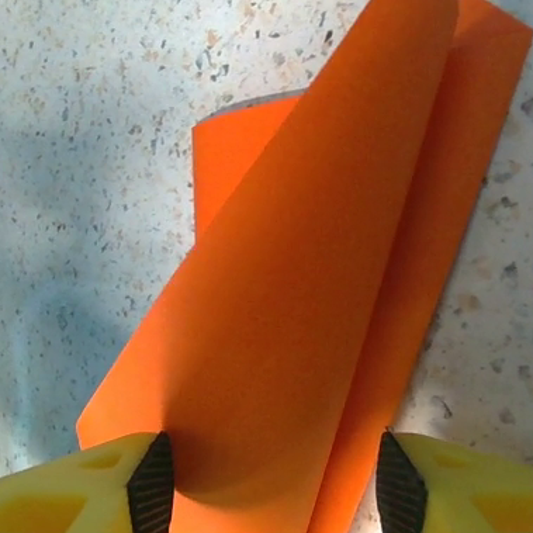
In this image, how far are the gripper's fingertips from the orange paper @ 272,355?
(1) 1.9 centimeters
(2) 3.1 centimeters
1

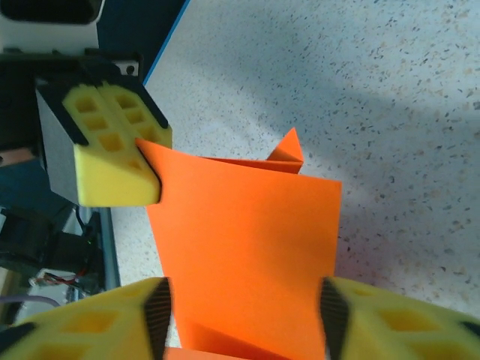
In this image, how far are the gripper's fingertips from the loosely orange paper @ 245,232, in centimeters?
2.5 centimeters

